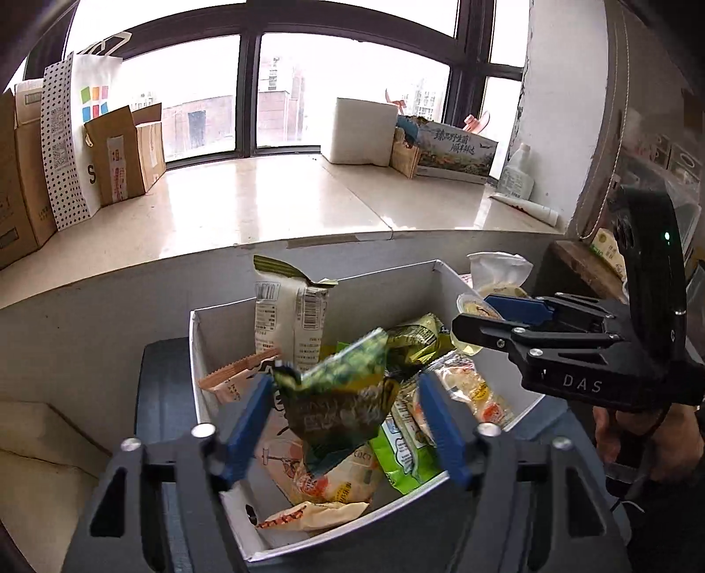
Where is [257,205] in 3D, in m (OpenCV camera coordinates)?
(-0.137, -0.153, 0.379)

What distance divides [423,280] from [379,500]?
256 millimetres

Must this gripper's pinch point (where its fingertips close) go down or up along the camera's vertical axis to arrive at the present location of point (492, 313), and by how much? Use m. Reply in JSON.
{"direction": "up", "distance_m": 0.029}

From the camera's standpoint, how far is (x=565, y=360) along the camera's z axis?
90 mm

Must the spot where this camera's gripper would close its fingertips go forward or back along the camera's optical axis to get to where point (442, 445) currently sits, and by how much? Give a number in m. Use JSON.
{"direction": "back", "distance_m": 0.050}

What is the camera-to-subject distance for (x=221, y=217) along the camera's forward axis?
0.34m

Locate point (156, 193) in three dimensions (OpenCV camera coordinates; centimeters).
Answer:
(-39.9, -23.4, 42.7)

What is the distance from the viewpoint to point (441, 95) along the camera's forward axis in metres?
0.73

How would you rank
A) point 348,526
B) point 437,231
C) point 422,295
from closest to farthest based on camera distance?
point 348,526 → point 422,295 → point 437,231

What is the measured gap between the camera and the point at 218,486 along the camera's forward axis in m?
0.06

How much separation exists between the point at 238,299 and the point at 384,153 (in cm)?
54.3

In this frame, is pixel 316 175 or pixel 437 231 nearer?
pixel 437 231

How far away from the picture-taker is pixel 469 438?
71mm

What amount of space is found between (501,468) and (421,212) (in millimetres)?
427

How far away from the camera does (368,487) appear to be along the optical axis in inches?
7.45

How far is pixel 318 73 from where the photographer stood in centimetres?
58.2

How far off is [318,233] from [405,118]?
0.49 metres

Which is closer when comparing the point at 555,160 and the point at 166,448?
the point at 166,448

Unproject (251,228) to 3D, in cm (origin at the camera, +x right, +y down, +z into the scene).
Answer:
(-12.2, -9.7, 32.0)

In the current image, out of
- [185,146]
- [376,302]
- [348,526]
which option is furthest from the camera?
[185,146]

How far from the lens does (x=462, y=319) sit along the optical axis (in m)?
0.16

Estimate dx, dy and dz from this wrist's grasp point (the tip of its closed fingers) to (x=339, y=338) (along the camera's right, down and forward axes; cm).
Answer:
(-1.0, 0.4, 18.9)

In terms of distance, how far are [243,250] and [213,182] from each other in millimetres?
305

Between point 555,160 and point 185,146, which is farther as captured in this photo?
point 185,146

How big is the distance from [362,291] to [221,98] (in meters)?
0.72

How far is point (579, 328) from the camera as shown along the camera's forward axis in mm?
141

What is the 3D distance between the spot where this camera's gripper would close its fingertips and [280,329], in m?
0.10
